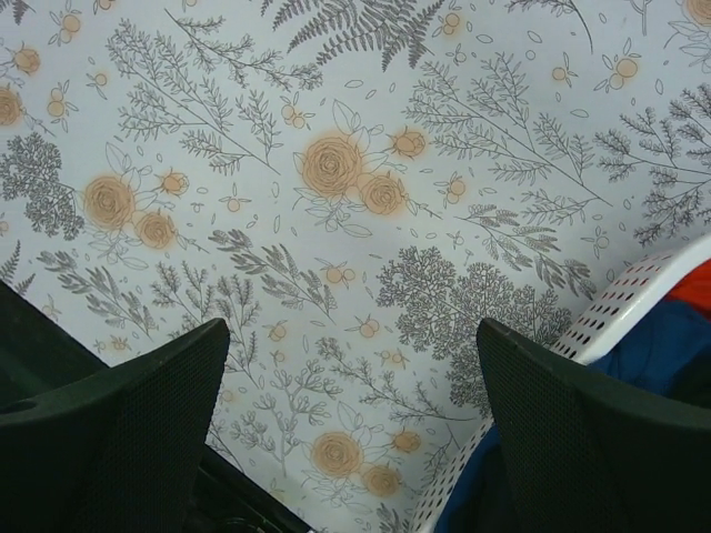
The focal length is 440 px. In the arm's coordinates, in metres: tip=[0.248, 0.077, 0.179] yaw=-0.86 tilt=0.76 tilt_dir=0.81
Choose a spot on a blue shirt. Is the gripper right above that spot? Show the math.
Blue shirt: at (658, 347)
Where the gripper would land: (375, 271)
Gap right in the picture ~ 0.149 m
Gap up in the picture ~ -0.026 m
Picture right, in the arm's axes = (cos(yaw), sin(yaw)) = (cos(-0.86), sin(-0.86)) = (0.652, -0.758)
Picture up, in the arm's axes = (-sin(yaw), cos(yaw)) = (0.758, 0.652)
Move = gap right * picture right + gap up * picture up = 0.149 * (0.652, -0.758) + (-0.026) * (0.758, 0.652) = (0.077, -0.130) m
Target = tip + move = (0.248, 0.077) + (0.077, -0.130) = (0.325, -0.053) m
Distance to move = sqrt(0.077**2 + (-0.130)**2) = 0.151 m
Lined up (within 0.02 m)? 0.151 >= 0.02, so no
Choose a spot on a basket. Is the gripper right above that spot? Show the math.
Basket: at (631, 295)
Where the gripper would land: (375, 271)
Gap right in the picture ~ 0.138 m
Gap up in the picture ~ -0.002 m
Picture right, in the arm's axes = (cos(yaw), sin(yaw)) = (cos(-0.86), sin(-0.86)) = (0.652, -0.758)
Picture up, in the arm's axes = (-sin(yaw), cos(yaw)) = (0.758, 0.652)
Move = gap right * picture right + gap up * picture up = 0.138 * (0.652, -0.758) + (-0.002) * (0.758, 0.652) = (0.088, -0.106) m
Target = tip + move = (0.248, 0.077) + (0.088, -0.106) = (0.336, -0.029) m
Distance to move = sqrt(0.088**2 + (-0.106)**2) = 0.138 m
Lined up (within 0.02 m)? 0.138 >= 0.02, so no
